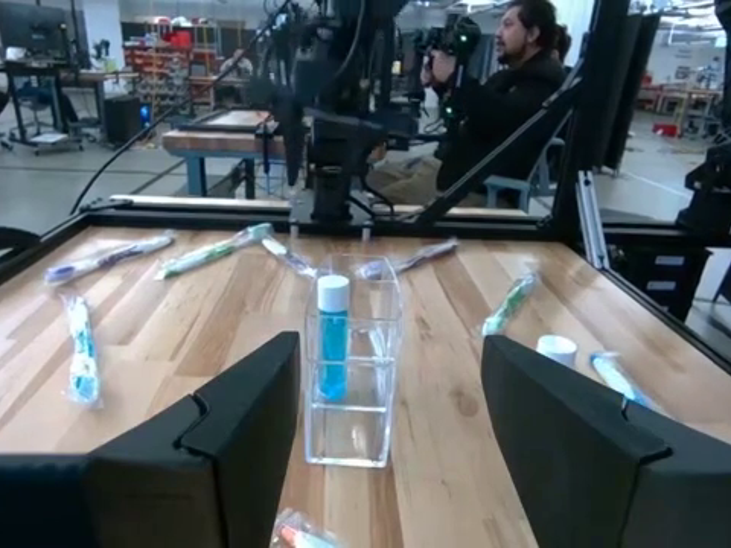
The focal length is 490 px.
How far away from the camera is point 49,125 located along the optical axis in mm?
4863

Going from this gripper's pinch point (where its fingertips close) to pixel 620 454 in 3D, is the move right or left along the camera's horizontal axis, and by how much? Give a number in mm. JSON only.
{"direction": "right", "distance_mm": 25}

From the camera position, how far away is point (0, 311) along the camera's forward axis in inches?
18.86

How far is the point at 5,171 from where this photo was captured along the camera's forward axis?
443.0cm

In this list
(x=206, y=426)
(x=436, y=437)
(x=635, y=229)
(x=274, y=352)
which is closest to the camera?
(x=206, y=426)

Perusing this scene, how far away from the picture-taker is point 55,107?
469.5 cm

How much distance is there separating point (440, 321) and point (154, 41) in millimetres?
4917

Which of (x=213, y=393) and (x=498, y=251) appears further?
(x=498, y=251)

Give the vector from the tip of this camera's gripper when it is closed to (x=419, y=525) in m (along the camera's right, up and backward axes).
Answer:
(0.024, -0.125, -0.174)

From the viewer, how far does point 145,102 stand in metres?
4.60

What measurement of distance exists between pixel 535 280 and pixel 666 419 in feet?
1.92

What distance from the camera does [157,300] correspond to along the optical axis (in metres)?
0.52

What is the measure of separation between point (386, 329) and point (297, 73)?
0.27 metres

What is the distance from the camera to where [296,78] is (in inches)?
19.03

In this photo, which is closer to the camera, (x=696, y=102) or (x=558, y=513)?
(x=558, y=513)

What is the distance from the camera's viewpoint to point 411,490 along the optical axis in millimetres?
307

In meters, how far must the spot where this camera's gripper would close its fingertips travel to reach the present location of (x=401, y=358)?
0.34

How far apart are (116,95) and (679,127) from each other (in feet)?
17.13

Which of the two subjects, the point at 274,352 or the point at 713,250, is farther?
the point at 713,250

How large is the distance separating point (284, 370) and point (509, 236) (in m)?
0.74

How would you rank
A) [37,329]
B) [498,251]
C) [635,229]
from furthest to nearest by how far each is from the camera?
[635,229], [498,251], [37,329]

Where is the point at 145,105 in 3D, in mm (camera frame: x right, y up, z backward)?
(-2090, 1597, -4611)

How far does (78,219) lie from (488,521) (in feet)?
2.27

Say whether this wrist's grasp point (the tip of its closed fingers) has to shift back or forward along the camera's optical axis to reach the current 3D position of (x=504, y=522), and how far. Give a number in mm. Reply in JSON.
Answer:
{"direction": "forward", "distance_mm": 180}

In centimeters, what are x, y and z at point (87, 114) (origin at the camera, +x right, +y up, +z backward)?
(-278.3, 159.3, -483.4)

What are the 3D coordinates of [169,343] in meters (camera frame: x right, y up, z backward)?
(-0.180, -0.064, -0.447)

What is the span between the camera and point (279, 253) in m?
0.66
